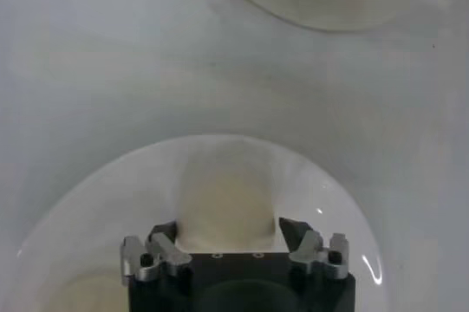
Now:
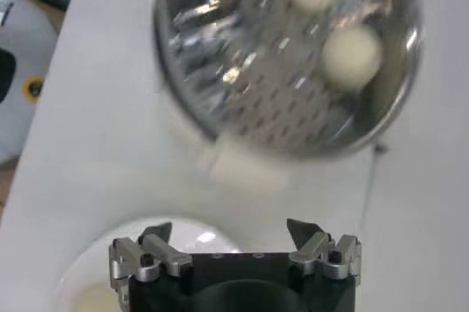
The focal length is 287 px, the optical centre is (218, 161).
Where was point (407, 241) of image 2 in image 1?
out of view
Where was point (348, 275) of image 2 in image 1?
on the gripper
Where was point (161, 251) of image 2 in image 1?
on the gripper
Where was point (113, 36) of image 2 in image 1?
out of view
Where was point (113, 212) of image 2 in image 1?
[103, 147]
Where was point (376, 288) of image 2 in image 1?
out of view
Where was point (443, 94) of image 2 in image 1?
out of view
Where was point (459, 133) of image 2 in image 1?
out of view
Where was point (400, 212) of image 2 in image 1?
out of view
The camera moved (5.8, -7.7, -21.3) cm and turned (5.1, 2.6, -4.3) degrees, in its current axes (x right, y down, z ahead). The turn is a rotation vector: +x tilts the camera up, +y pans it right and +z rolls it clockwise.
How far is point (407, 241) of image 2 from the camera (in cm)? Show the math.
In image 1: out of view, so can't triangulate
Depth by eye ≈ 52.7 cm
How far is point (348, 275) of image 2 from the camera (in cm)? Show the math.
In image 1: it moves with the camera, so can't triangulate
Depth by eye ≈ 15.2 cm
